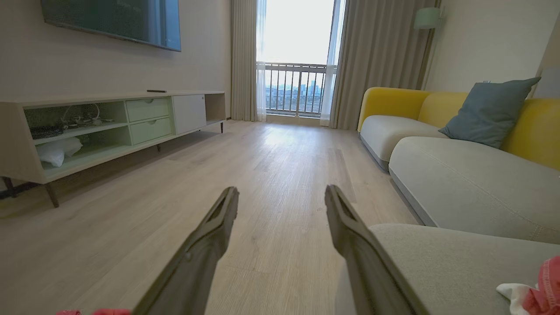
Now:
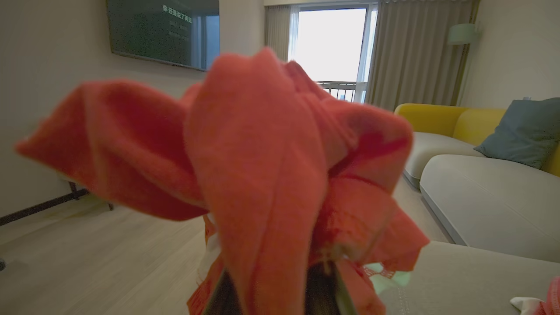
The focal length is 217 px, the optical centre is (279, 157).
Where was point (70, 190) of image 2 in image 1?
[5, 187]
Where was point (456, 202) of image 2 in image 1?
[423, 182]
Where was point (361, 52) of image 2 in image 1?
[332, 34]
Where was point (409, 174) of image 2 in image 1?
[378, 156]
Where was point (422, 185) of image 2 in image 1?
[391, 167]
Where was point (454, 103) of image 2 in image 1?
[419, 87]
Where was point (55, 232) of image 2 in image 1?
out of view
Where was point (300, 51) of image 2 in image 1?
[269, 32]
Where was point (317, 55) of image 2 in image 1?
[288, 36]
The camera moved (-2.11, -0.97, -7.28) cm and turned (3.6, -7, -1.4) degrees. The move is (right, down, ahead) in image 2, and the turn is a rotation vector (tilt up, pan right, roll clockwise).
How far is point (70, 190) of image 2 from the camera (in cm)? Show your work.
In image 1: (5, 187)
Lens distortion: too large to triangulate
Depth: about 130.4 cm
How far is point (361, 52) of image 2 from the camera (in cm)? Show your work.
In image 1: (332, 34)
Lens distortion: small
Corrected for the turn = (332, 34) rotated by (-3.6, 7, 1.4) degrees = (362, 49)
Parallax in y = 49 - 52 = -3 px, too small to triangulate
Depth: about 343.3 cm
